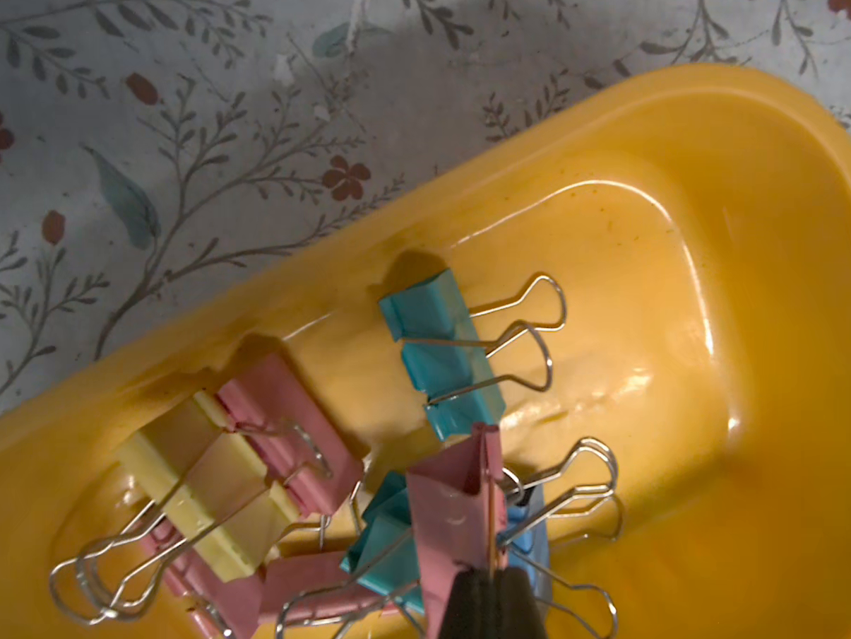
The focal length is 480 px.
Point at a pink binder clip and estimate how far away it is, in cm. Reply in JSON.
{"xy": [275, 411], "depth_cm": 14.7}
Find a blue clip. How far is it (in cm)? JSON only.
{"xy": [444, 352], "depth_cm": 15.3}
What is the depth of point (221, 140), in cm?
14.7
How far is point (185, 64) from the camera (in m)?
0.142
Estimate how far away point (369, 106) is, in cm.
15.0
